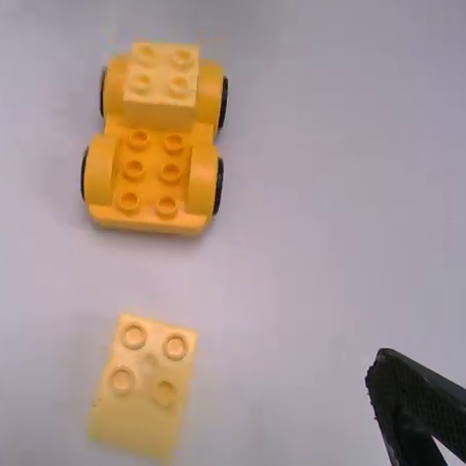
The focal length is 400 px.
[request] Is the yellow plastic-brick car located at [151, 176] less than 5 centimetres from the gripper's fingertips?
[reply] No.
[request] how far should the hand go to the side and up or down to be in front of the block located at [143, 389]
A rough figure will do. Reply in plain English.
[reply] Needs 1 centimetre left and 4 centimetres down to point at the block located at [143, 389].
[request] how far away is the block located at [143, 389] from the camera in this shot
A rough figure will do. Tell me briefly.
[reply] Roughly 14 centimetres from the viewpoint.
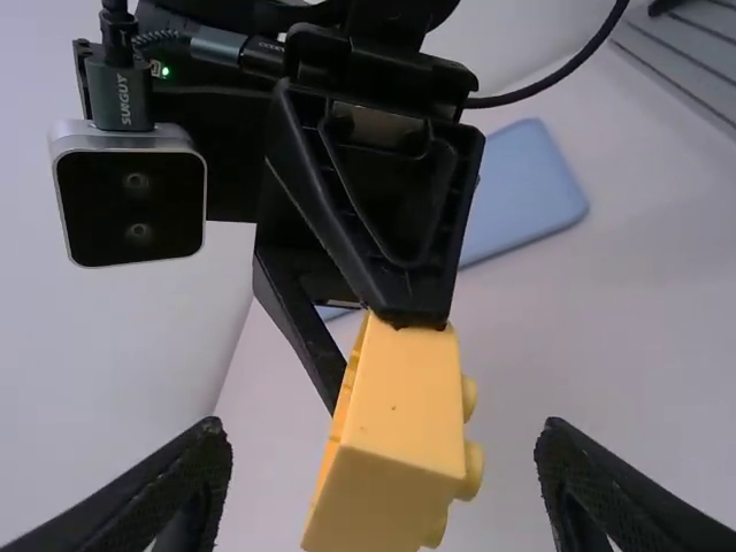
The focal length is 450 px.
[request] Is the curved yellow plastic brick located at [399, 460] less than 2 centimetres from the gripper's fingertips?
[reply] No.
